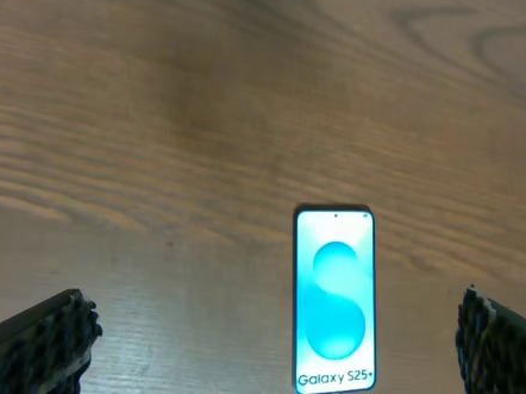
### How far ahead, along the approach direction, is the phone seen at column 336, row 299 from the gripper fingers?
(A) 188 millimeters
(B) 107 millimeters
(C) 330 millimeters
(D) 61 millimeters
(A) 188 millimeters

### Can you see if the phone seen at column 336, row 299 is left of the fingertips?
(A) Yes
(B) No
(B) No

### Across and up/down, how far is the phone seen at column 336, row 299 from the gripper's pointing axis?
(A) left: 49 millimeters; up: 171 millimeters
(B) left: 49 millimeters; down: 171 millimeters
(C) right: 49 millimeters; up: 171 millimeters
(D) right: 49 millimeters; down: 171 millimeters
(D) right: 49 millimeters; down: 171 millimeters

